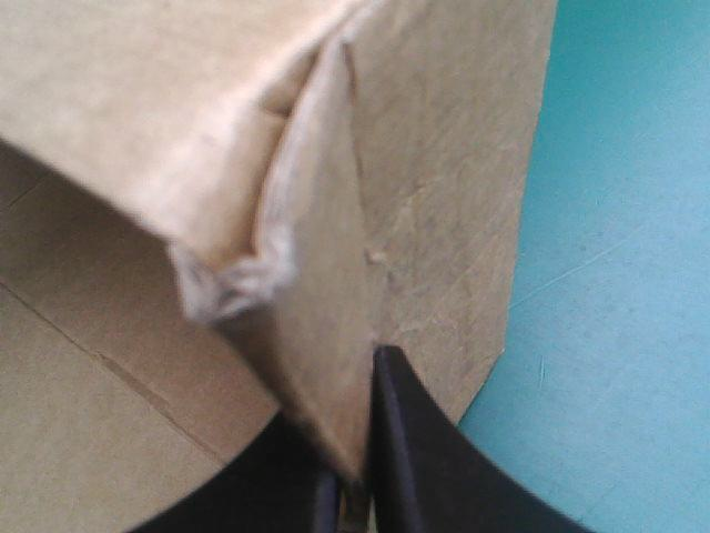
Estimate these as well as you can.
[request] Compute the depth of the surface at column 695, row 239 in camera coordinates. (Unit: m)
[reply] 0.220 m.
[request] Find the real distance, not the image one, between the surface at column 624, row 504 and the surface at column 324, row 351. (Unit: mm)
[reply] approx 165 mm
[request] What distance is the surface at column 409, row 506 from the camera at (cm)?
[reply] Depth: 6.4 cm.
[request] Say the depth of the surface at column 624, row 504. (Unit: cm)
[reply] I'd estimate 18.9 cm.
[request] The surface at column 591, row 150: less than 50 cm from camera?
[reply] Yes
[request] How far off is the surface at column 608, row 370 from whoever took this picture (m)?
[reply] I'd say 0.209 m.
